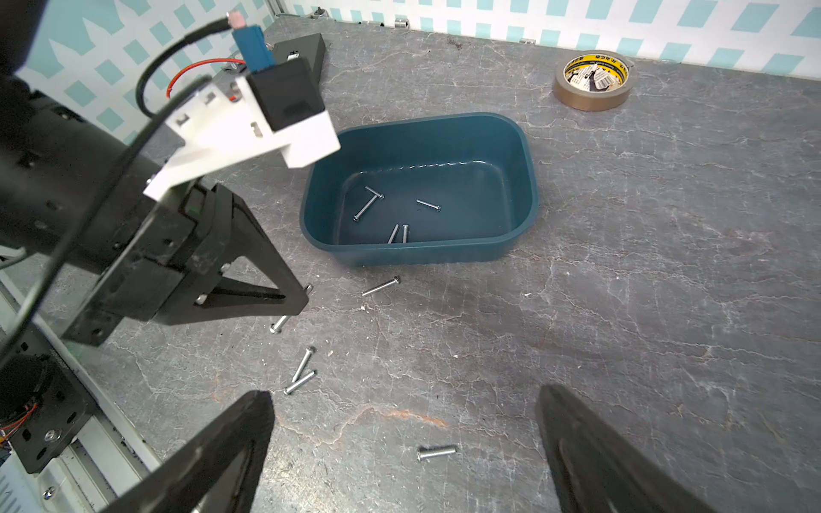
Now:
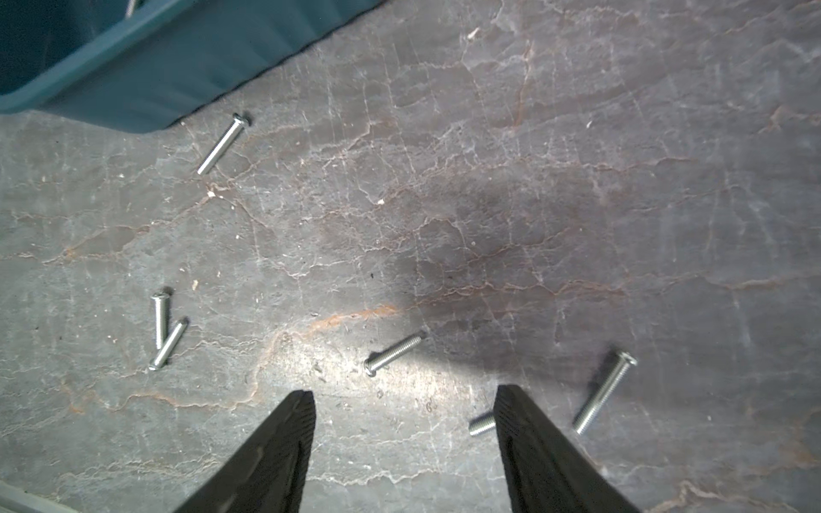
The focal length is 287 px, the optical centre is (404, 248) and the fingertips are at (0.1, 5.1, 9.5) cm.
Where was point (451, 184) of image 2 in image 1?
[498, 364]
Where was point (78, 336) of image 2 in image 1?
[243, 350]
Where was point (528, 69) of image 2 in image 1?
[552, 324]
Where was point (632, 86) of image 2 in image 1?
[605, 357]
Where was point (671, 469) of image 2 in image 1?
out of view
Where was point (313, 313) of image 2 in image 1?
[394, 403]
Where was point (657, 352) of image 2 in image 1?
out of view
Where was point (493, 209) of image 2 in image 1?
[518, 389]
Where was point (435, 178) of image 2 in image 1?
[489, 357]
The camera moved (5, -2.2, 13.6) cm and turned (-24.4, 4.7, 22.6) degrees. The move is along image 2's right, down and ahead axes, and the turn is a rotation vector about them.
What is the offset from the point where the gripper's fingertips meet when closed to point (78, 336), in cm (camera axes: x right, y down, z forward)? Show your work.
In image 1: (243, 350)
Lens distortion: small
With the camera's turn undone = (243, 350) rotated by (24.4, -4.7, -22.6) degrees = (255, 283)
Shift in x = 255 - 78 = 177 px
Pixels from centre = 255 - 404 = -149 px
Depth = (focal length × move right - pixels from centre × move ahead) / shift = (287 × 5 - (-149) × 13.6) / 177 = (1435 - (-2026.4)) / 177 = 3461.4 / 177 = 19.6 cm
Right of the camera ≈ -22.3 cm
Down from the camera ≈ 5.6 cm
Offset = (right, down, depth) - fingertips = (-22.3, 5.6, 19.6) - (0.1, 5.1, 9.5) = (-22.4, 0.5, 10.1) cm
If I closed now, would that point be between the fingertips? no
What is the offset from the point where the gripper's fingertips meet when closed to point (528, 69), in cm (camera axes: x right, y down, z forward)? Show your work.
In image 1: (552, 324)
Lens distortion: small, but non-square pixels can throw off triangulation
Depth ≈ 14.5 cm
Right of the camera ≈ 6.3 cm
Down from the camera ≈ -8.4 cm
Offset = (right, down, depth) - fingertips = (6.3, -8.4, 14.5) - (0.1, 5.1, 9.5) = (6.2, -13.5, 5.0) cm
If I closed now, would that point be between the fingertips? no
